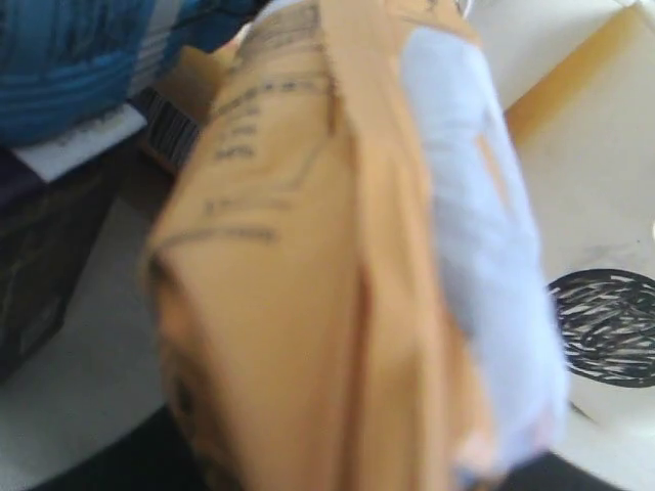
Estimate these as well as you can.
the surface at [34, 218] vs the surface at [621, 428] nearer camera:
The surface at [34, 218].
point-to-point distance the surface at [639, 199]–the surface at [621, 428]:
133 mm.
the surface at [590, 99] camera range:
204 mm.
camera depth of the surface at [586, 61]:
201 mm.
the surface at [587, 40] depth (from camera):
192 mm.
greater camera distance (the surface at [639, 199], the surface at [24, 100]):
The surface at [639, 199].
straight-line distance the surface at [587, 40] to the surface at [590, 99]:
24 mm.
